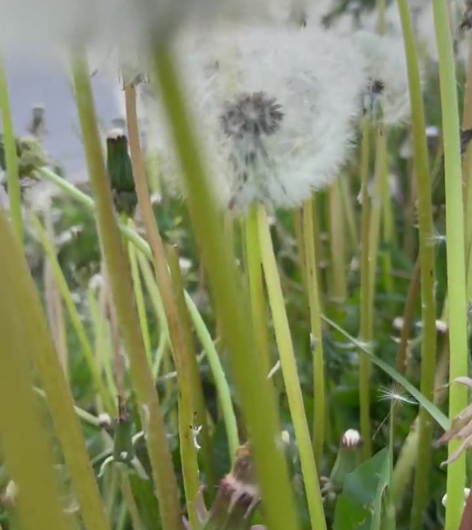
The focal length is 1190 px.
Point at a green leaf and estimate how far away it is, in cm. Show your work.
Location: (396, 377)
Edges: (321, 315), (450, 425)
Size in pixels = √((450 - 321)² + (425 - 315)²) = 170 px
Actual size ≈ 3.9 cm
Depth = focal length · actual size / size in pixels = 1190 · 3.9 / 170 = 27.3 cm
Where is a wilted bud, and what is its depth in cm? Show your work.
Location: (121, 172)
Edges: (114, 129), (127, 215)
Size in pixels = √((127 - 114)² + (215 - 129)²) = 87 px
Actual size ≈ 2.2 cm
Depth = focal length · actual size / size in pixels = 1190 · 2.2 / 87 = 30.1 cm
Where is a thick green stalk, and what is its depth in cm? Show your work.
Location: (423, 265)
Edges: (402, 0), (419, 526)
Size in pixels = √((419 - 402)² + (526 - 0)²) = 526 px
Actual size ≈ 13.2 cm
Depth = focal length · actual size / size in pixels = 1190 · 13.2 / 526 = 29.9 cm
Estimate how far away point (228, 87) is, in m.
0.286
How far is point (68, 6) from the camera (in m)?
0.167
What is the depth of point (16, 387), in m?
0.174
